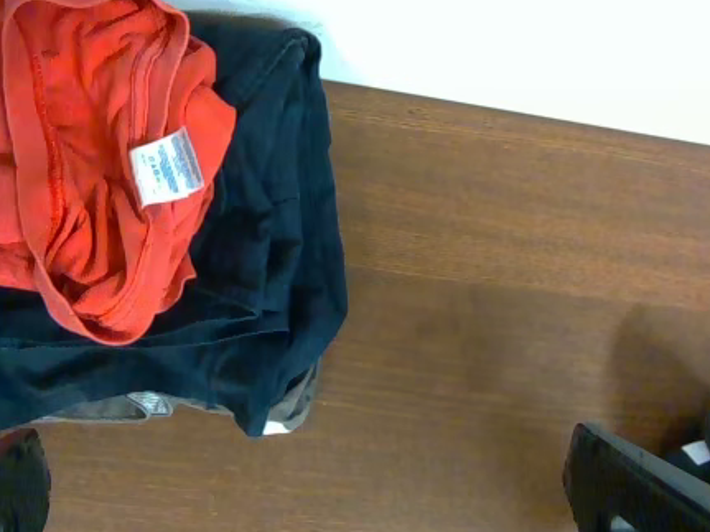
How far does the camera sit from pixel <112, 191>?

Looks like 27.9 centimeters.

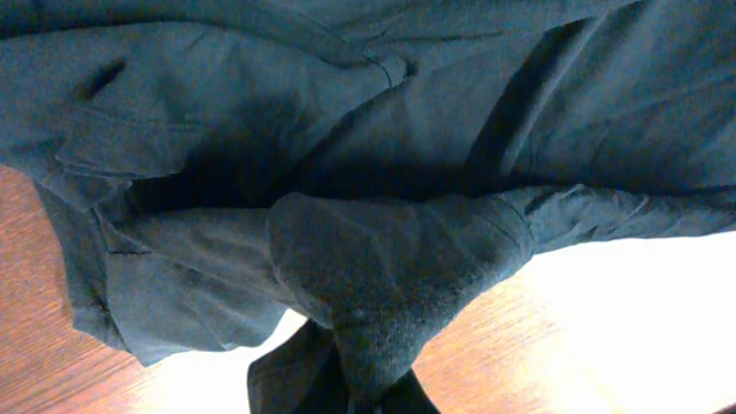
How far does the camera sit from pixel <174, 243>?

Looks like 18.0 centimeters.

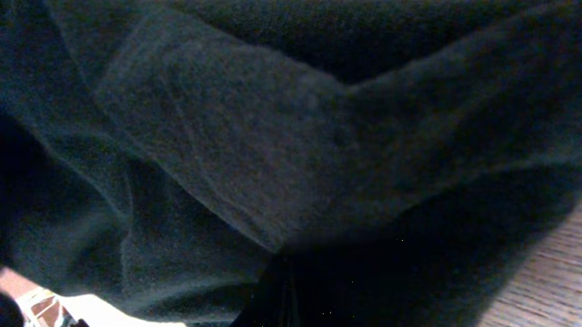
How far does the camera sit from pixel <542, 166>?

Looks like 5.9 centimeters.

